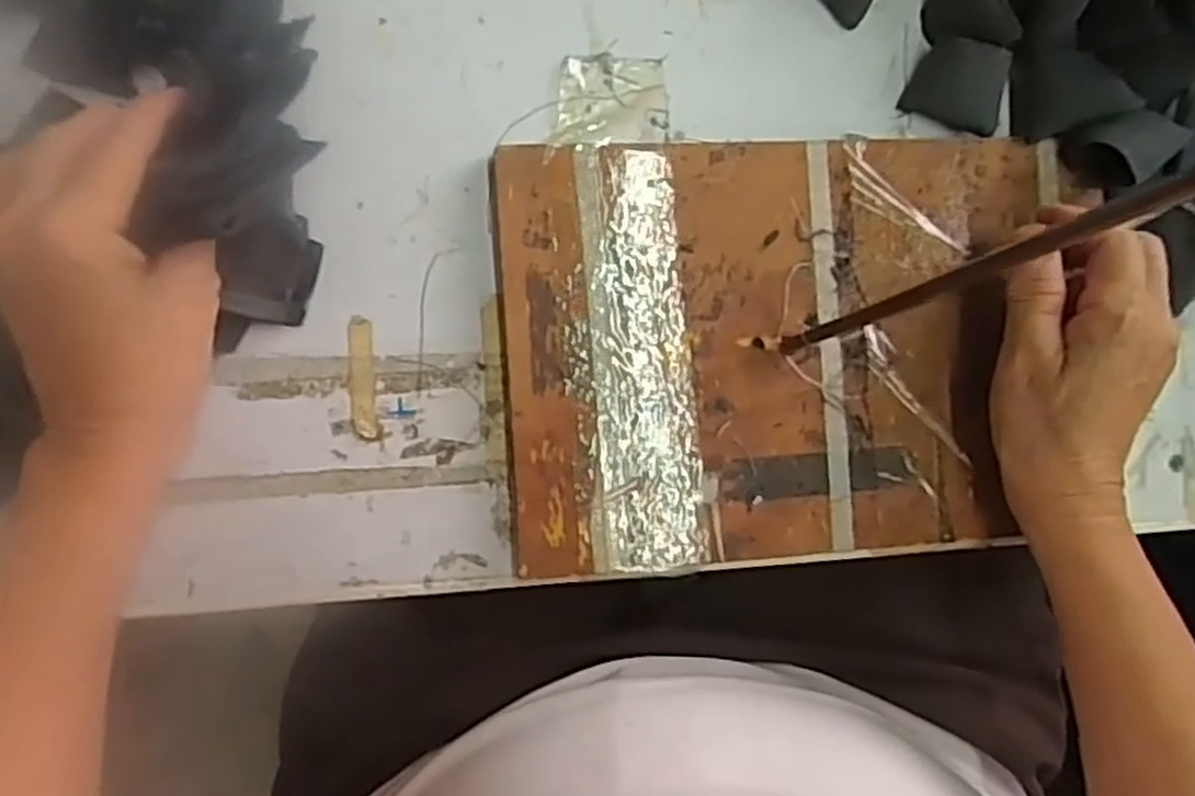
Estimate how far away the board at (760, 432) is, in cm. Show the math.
Edges: (490, 194), (1053, 194)
Physical span ~ 23.9 cm
Apparent span = 1053 - 490 = 563 px
Focal length ~ 860 px
Distance = focal length * physical span / apparent span = 860 * 23.9 / 563 = 36.5 cm
